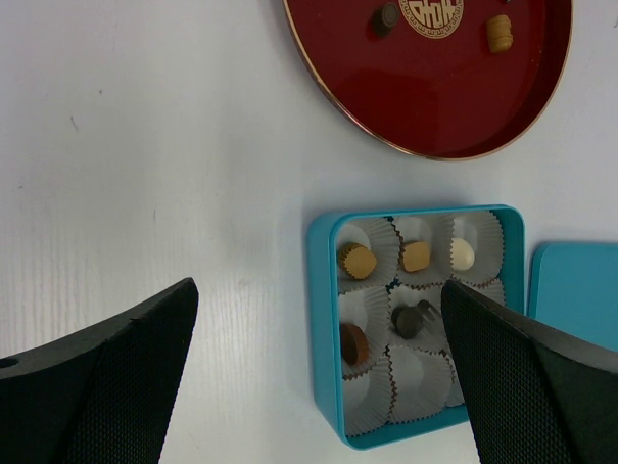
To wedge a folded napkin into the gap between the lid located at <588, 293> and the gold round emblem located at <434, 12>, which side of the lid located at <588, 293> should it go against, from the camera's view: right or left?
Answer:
left
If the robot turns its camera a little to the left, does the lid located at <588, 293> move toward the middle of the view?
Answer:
no
